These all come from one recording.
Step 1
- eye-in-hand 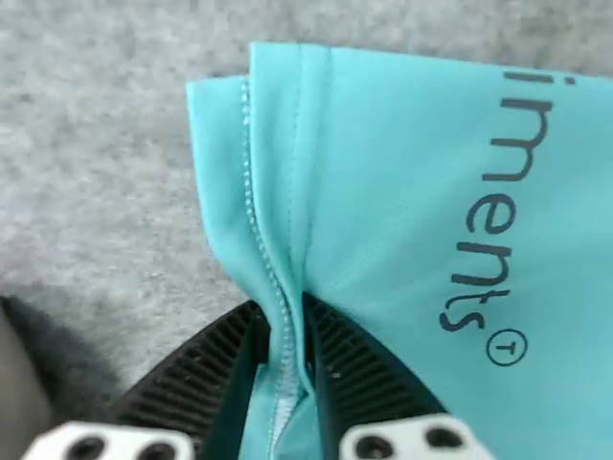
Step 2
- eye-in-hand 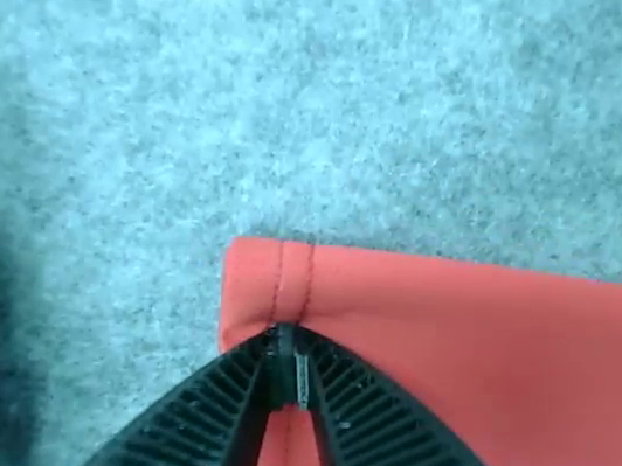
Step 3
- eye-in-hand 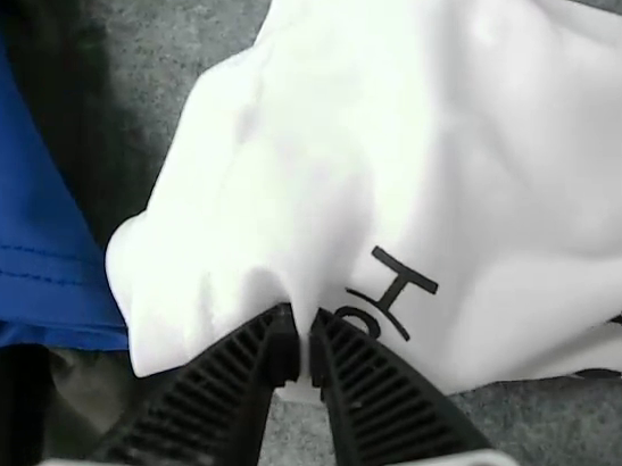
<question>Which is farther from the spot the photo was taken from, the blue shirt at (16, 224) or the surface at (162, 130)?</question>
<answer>the surface at (162, 130)</answer>
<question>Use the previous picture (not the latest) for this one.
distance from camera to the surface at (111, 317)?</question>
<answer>roughly 12.2 cm</answer>
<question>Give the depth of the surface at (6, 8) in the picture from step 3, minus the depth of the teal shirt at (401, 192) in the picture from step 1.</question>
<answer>4.6 cm</answer>
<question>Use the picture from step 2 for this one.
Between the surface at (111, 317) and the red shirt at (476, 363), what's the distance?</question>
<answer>roughly 8.3 cm</answer>
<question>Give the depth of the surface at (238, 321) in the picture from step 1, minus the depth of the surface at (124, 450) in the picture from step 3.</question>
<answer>2.6 cm</answer>
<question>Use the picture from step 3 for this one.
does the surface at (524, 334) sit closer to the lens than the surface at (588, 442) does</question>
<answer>yes</answer>
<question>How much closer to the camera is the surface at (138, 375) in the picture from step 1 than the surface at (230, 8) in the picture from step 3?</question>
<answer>3.7 cm</answer>
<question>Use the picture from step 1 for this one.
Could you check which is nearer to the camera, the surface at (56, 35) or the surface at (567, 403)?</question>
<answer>the surface at (56, 35)</answer>
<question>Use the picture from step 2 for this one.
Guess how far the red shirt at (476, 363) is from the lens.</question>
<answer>roughly 11.8 cm</answer>
